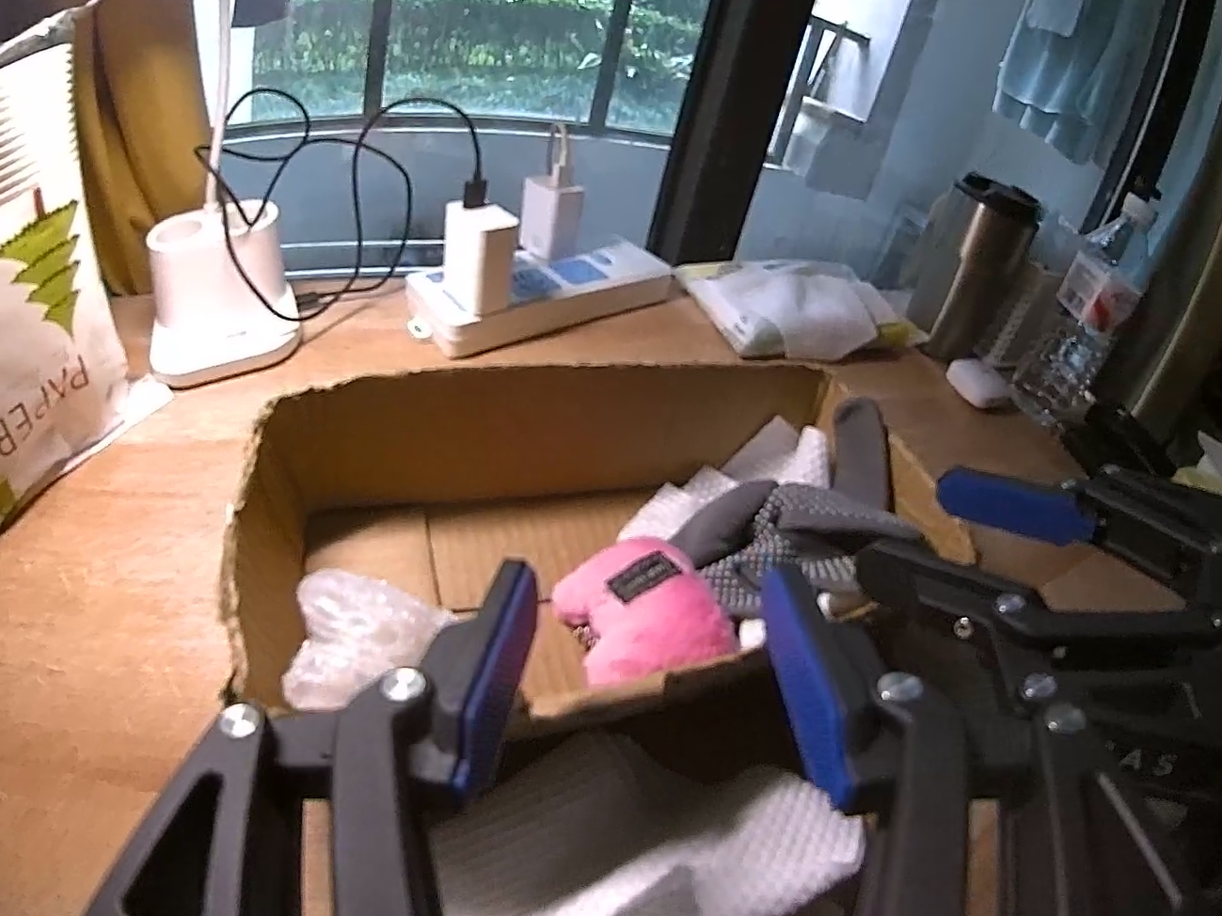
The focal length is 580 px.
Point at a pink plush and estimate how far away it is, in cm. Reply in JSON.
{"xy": [646, 613], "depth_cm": 19.0}
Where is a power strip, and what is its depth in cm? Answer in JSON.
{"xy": [620, 277], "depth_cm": 40.2}
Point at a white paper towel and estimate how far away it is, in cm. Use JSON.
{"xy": [599, 872], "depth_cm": 14.1}
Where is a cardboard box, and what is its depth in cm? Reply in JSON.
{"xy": [411, 481], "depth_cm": 23.3}
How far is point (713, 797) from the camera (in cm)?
16.5
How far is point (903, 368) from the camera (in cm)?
44.9
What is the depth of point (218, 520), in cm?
20.9
